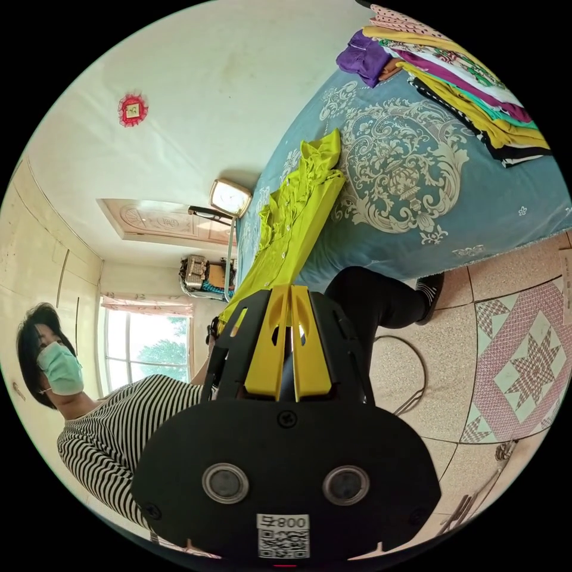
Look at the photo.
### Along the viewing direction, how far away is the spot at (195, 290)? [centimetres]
334.5 centimetres.

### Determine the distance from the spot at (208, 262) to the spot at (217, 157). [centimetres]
262.0 centimetres.

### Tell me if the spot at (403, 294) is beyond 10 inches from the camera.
Yes.

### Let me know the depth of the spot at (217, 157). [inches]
45.9 inches.

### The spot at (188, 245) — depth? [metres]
2.841 metres.

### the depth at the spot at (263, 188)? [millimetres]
1297 millimetres.

